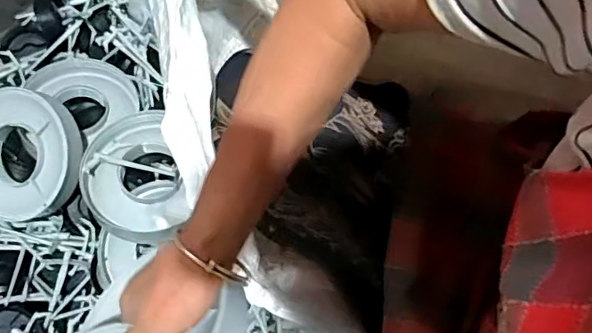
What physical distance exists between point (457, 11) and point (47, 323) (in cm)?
54.3

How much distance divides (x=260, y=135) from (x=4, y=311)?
1.389 ft

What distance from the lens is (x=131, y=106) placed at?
71.6cm

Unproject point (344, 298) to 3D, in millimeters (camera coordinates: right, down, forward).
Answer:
(43, 126, 523)

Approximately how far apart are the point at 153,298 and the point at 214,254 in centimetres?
4.8

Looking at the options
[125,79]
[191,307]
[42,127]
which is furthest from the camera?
[125,79]

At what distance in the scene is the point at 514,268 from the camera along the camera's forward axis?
316mm

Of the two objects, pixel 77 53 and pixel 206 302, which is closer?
pixel 206 302

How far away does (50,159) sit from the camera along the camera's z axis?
1.909 ft

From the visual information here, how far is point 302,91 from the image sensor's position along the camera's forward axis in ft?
1.151

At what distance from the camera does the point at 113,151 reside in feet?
1.962

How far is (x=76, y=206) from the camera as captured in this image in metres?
0.620

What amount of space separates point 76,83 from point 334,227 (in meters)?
0.437

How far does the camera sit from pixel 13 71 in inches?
27.70

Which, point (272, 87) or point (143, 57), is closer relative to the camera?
point (272, 87)

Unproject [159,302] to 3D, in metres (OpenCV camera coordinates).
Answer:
(-0.088, 0.088, 0.331)

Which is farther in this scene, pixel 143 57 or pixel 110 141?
pixel 143 57

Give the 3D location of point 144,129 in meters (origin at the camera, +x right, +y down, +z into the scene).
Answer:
(-0.184, -0.044, 0.621)

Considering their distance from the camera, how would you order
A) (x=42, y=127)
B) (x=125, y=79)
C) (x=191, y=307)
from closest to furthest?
(x=191, y=307), (x=42, y=127), (x=125, y=79)

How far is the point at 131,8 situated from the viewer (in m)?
0.757

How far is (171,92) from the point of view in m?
0.580

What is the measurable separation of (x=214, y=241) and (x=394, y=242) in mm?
151
